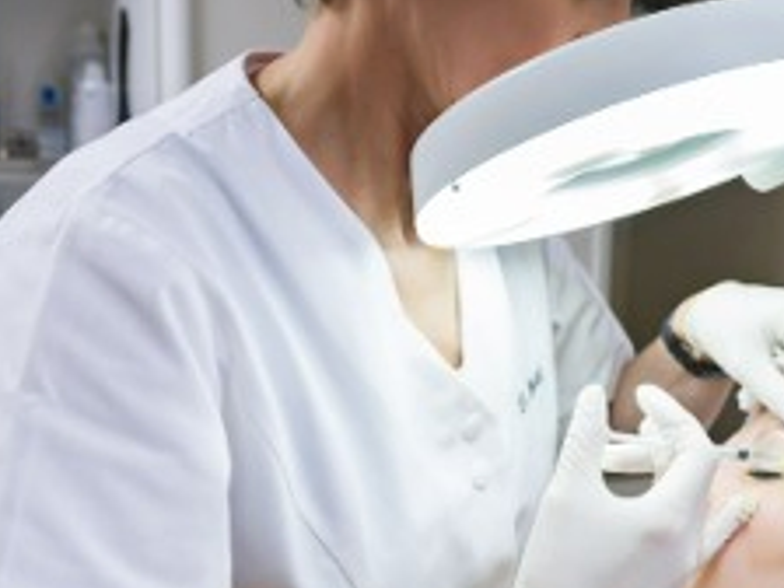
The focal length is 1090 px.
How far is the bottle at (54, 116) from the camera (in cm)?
202.5
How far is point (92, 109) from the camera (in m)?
1.91
